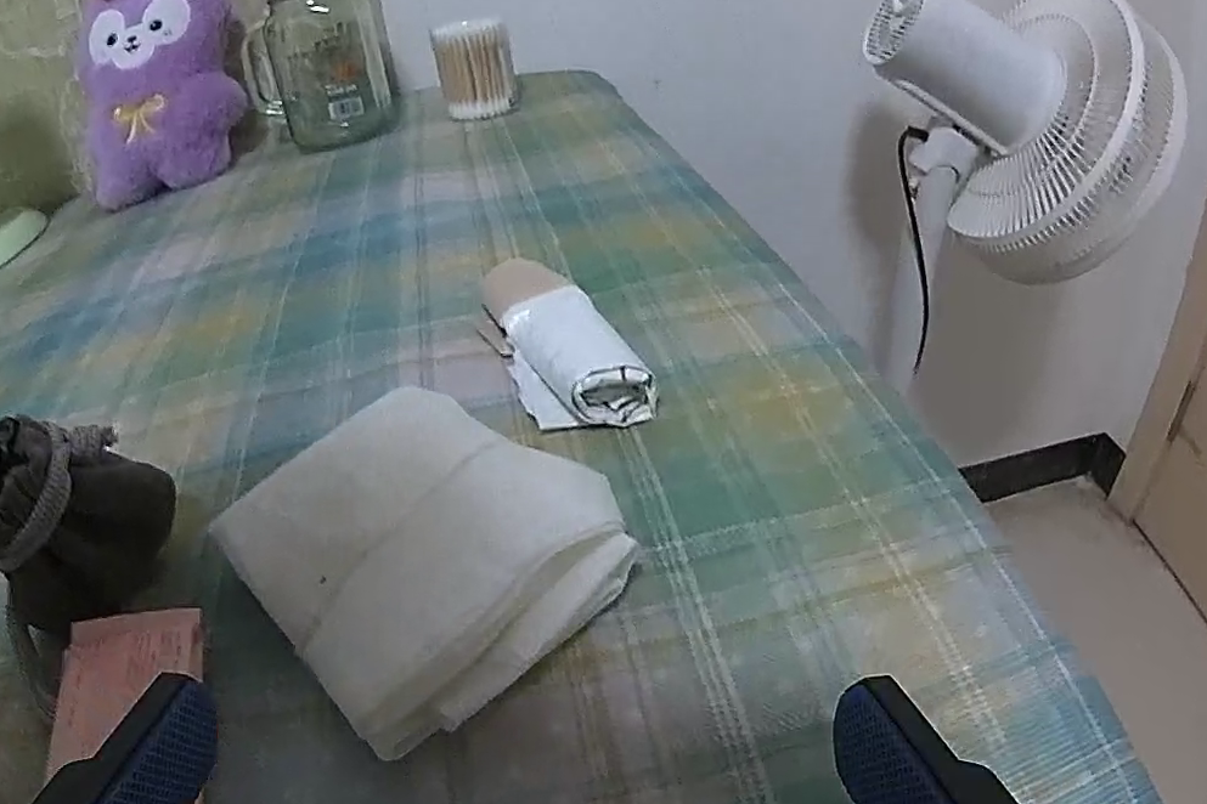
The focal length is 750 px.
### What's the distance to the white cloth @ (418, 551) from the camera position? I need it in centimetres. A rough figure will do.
approx. 15 cm

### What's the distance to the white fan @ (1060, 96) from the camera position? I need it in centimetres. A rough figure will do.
approx. 41 cm

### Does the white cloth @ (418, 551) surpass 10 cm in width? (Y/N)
N

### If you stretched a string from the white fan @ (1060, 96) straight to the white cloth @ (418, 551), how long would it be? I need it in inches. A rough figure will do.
approx. 23 in

